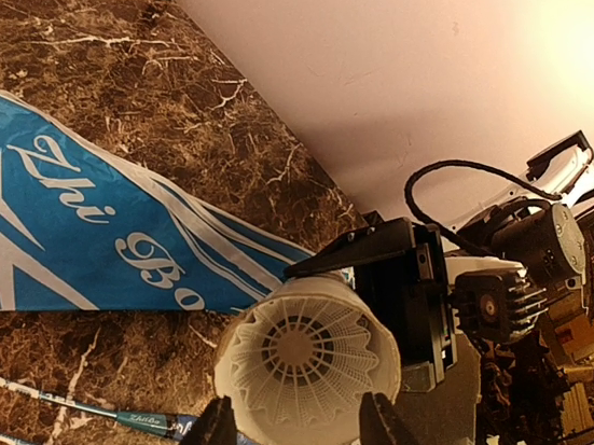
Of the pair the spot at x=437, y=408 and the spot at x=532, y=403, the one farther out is the spot at x=532, y=403.
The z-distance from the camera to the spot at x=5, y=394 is 19.7 centimetres.
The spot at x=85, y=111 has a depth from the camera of 38.2 centimetres.
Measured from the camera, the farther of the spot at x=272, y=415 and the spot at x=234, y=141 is the spot at x=234, y=141.
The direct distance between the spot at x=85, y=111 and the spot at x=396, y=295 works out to 39.5 centimetres.
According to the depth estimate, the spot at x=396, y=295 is 24.4 centimetres from the camera.
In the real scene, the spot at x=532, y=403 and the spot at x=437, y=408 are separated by 334.8 centimetres, point to point.
